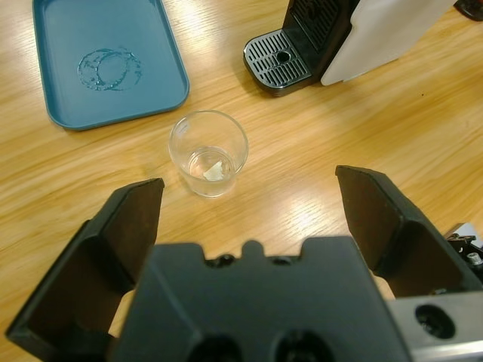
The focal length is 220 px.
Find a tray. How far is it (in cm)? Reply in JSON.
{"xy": [106, 61], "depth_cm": 29.2}
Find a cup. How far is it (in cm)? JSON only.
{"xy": [209, 153], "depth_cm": 28.8}
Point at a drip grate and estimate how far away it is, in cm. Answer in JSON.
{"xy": [278, 62], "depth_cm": 30.4}
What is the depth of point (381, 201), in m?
0.082
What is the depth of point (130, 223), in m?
0.088
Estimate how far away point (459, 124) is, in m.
0.363
